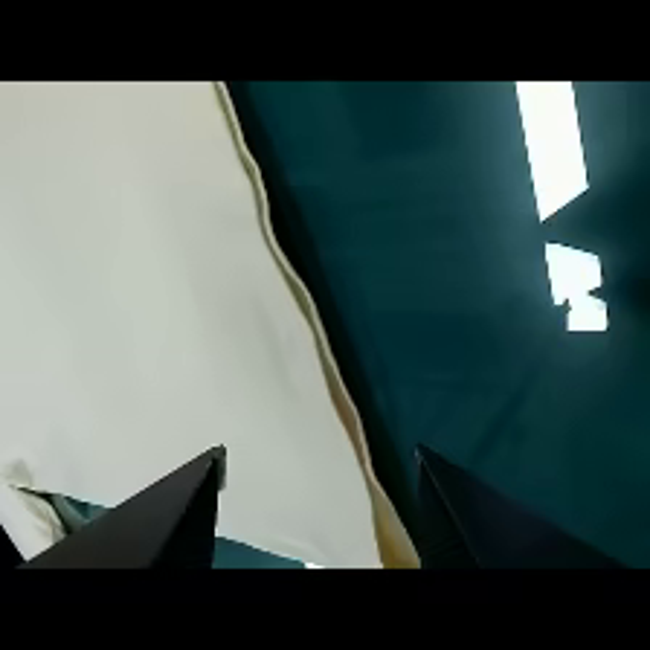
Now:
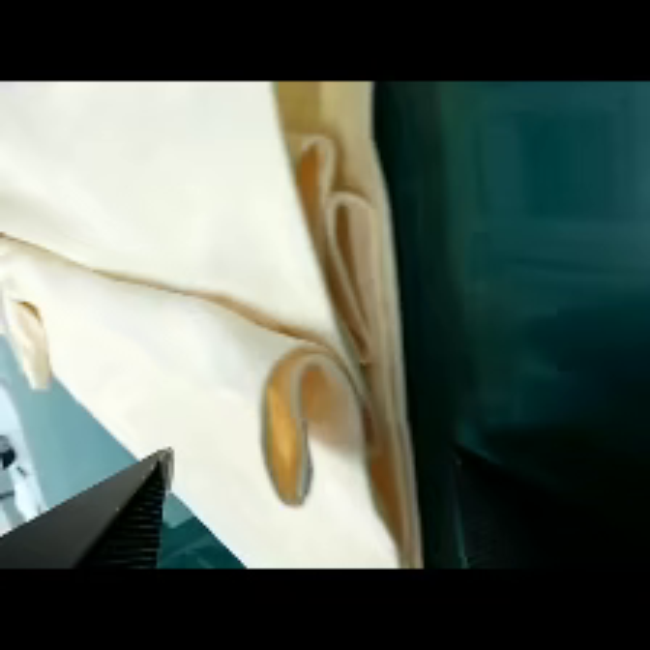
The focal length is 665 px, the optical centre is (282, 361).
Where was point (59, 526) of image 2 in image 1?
on the gripper
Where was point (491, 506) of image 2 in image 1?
on the gripper
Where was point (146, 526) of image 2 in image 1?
on the gripper
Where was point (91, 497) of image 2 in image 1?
on the gripper
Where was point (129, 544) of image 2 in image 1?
on the gripper
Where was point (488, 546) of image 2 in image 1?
on the gripper
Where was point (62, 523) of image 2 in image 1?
on the gripper
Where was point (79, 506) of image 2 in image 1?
on the gripper
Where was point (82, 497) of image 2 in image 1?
on the gripper
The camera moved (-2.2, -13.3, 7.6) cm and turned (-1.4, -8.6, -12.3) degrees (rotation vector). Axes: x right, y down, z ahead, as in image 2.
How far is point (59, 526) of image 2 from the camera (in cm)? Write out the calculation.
Match in image 1: it moves with the camera, so can't triangulate
Depth by eye ≈ 11.8 cm
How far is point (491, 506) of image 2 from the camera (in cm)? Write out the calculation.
Match in image 1: it moves with the camera, so can't triangulate
Depth by eye ≈ 12.9 cm
